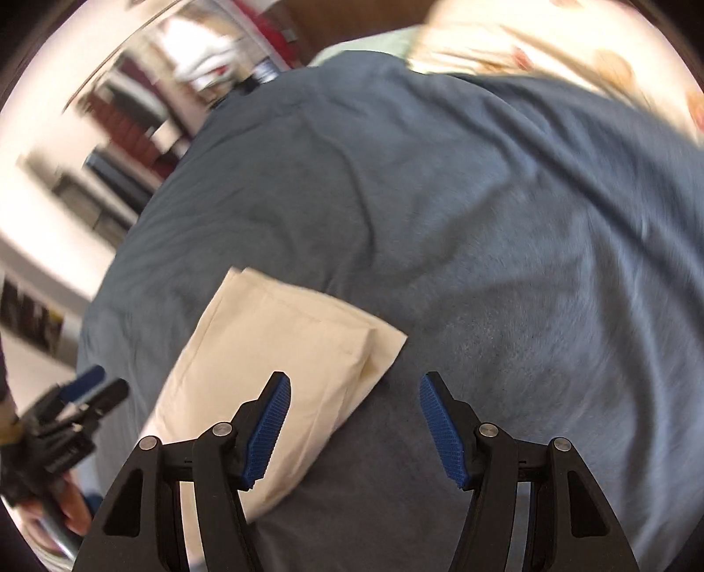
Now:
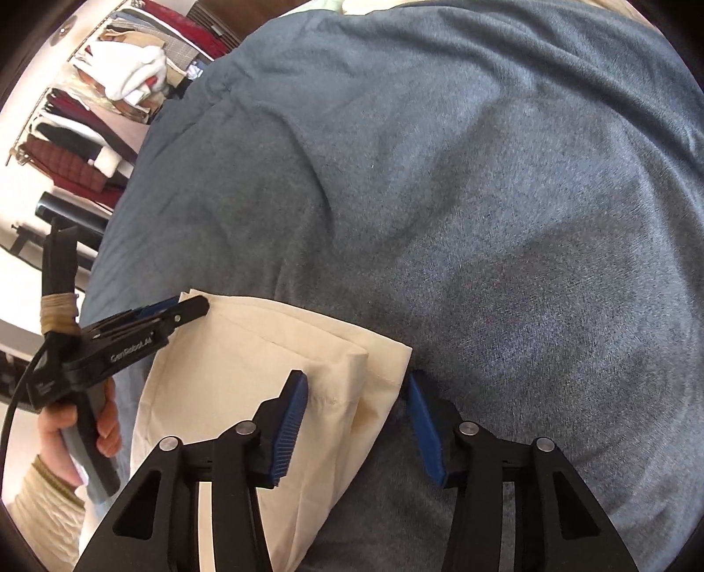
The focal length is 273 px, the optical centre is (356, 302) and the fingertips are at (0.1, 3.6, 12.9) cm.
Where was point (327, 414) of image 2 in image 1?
[342, 361]
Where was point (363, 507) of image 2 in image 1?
[358, 434]
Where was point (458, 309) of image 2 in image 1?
[438, 318]
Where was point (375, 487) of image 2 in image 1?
[368, 420]
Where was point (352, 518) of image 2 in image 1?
[347, 443]
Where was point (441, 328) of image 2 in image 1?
[426, 328]
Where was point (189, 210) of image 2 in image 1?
[254, 210]
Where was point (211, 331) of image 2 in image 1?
[260, 307]
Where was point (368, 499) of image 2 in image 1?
[362, 428]
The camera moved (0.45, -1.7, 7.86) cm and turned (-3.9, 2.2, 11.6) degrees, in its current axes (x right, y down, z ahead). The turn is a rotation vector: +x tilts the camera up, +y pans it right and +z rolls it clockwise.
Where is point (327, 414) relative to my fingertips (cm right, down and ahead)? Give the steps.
In image 1: (342, 361)
Lens distortion: too large to triangulate
Estimated depth ≈ 11.0 cm
Right of the camera ≈ -1.2 cm
Down from the camera ≈ 4.8 cm
From the fingertips = (right, down, depth) − fingertips = (-1.2, 4.8, 11.0) − (0.1, 3.6, 12.9) = (-1.3, 1.2, -1.9) cm
Between the fingers? yes
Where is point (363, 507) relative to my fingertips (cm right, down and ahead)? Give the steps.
In image 1: (358, 434)
Lens distortion: too large to triangulate
Estimated depth ≈ 11.8 cm
Right of the camera ≈ 0.4 cm
Down from the camera ≈ 11.2 cm
From the fingertips = (right, down, depth) − fingertips = (0.4, 11.2, 11.8) − (0.1, 3.6, 12.9) = (0.3, 7.6, -1.1) cm
Between the fingers? no
